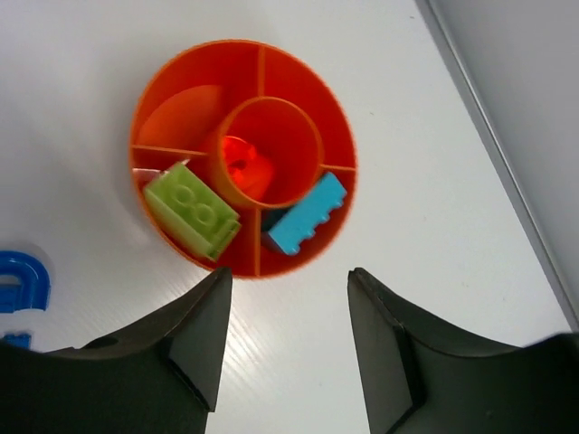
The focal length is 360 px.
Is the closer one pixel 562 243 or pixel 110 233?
pixel 110 233

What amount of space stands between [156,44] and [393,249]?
29.7cm

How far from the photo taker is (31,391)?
0.039 m

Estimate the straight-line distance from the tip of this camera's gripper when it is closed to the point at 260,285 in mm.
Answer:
175

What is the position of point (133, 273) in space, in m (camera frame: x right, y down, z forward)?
(-0.125, 0.040, 0.273)

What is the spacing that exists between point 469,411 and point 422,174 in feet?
1.256

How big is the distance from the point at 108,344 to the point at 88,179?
22.7cm

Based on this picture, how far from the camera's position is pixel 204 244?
19.8 centimetres

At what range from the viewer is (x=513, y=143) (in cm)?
49.3

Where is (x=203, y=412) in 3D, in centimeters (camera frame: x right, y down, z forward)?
(-2.6, 5.4, 9.9)

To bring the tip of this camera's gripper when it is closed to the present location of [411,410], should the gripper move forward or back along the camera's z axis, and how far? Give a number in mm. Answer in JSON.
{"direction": "back", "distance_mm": 77}

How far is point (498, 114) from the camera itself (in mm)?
481

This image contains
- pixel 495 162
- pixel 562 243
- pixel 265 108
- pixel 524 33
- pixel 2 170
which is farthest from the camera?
pixel 562 243

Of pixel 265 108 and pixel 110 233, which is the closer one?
pixel 265 108

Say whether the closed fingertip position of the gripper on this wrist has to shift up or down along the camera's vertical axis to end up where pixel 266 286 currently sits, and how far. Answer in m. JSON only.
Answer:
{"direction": "down", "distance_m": 0.037}

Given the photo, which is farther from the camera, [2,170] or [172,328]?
[2,170]

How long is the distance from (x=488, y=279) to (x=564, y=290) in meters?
0.186

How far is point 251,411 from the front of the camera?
31.2 cm

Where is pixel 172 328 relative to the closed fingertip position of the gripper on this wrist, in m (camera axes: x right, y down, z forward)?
(-0.026, 0.004, -0.066)

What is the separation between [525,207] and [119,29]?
53.5 centimetres

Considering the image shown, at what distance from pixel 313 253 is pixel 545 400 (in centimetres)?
19.9

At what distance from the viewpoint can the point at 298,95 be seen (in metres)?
0.258

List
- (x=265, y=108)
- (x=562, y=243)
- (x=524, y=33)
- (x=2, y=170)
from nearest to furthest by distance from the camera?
(x=265, y=108) → (x=2, y=170) → (x=524, y=33) → (x=562, y=243)

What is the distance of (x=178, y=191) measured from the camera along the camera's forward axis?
0.665 ft

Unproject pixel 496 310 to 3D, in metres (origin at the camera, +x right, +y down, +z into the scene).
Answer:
(0.263, 0.117, 0.464)

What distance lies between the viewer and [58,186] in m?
0.252

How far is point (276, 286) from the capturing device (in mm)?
325
